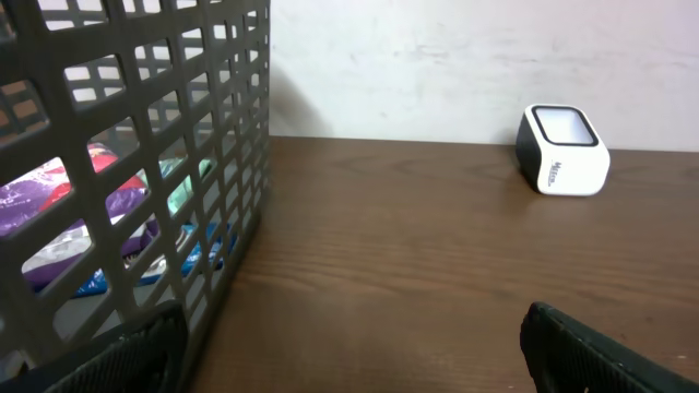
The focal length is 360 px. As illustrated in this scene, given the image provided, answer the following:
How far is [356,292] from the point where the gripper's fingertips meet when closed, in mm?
231

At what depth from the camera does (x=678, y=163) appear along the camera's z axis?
21.74 inches

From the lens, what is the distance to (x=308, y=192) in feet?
1.503

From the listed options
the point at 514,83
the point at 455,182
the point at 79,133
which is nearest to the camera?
the point at 79,133

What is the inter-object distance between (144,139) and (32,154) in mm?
57

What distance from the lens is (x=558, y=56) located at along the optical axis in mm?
517

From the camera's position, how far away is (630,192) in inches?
18.60

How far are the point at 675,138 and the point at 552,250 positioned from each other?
416 millimetres

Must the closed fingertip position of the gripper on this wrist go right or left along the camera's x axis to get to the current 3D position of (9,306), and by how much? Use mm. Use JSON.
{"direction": "left", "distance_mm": 94}

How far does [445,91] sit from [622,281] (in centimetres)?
34.5

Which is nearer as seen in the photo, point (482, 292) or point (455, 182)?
point (482, 292)

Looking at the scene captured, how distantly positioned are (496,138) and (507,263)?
0.983 feet

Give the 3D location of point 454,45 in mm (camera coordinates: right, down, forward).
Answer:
(148, -221, 514)

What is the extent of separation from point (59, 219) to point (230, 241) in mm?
196

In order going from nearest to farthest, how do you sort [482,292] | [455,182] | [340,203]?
[482,292] → [340,203] → [455,182]

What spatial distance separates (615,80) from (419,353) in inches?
20.80

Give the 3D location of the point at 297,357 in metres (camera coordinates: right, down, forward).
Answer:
(-0.041, 0.120, 0.264)

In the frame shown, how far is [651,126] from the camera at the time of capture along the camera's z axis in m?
0.571

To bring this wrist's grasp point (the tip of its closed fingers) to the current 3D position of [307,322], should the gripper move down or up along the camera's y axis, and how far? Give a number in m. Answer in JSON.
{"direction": "down", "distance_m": 0.069}

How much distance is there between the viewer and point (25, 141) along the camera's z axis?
9.3 cm

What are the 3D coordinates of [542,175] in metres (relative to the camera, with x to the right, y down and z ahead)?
(0.238, -0.028, 0.444)

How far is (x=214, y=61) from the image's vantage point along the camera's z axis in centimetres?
21.3

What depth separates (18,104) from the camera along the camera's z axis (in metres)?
0.347

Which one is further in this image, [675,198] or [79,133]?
[675,198]

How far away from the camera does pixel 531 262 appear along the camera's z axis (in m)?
0.355

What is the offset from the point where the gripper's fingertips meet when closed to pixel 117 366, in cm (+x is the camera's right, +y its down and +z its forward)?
(-4.6, 0.0, -2.6)

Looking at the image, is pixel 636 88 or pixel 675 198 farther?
pixel 636 88
